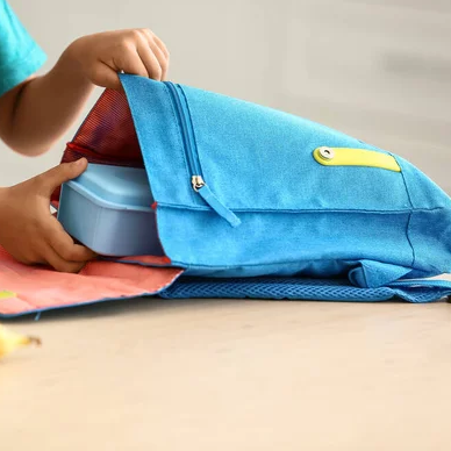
Can you estimate how far the spot at (224, 113) is from the spot at (136, 271) (m)? Round it.
Answer:
0.2 metres
Guess how far the blue lunch box is from the lens. In m, please. Round it.
Answer:
1.3 metres
Estimate the camera's range to the spot at (339, 299). In m, please. Round it.
Answer:
1.4 metres
What's the z-distance of the spot at (120, 240) from the camera (m)? Round it.
Answer:
1.3 metres
Camera distance of the spot at (136, 271) (m)? Round it.
Answer:
1.3 metres
The spot at (224, 113) is less than 2 metres from camera, true? Yes or no?
Answer:
Yes
